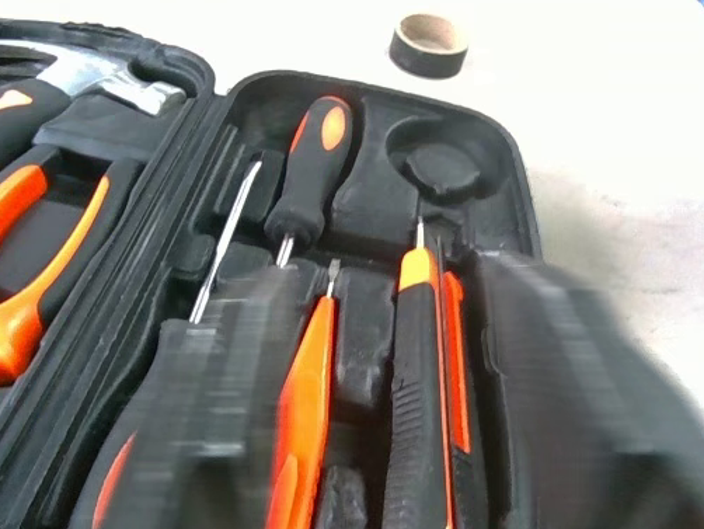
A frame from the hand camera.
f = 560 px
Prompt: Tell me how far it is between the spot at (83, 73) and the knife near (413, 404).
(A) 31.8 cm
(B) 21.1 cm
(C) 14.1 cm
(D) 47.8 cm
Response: (B) 21.1 cm

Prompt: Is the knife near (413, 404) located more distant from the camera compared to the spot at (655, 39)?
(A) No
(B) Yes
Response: (A) No

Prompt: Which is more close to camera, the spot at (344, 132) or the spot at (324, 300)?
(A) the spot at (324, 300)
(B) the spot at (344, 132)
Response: (A) the spot at (324, 300)

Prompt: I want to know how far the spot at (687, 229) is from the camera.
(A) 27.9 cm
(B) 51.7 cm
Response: (A) 27.9 cm

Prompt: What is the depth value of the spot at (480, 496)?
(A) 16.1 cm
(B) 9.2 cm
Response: (A) 16.1 cm

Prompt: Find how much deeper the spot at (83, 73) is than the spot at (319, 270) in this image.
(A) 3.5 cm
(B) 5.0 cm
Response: (B) 5.0 cm

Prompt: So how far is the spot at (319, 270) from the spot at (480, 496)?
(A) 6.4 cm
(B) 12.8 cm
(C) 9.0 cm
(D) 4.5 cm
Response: (C) 9.0 cm

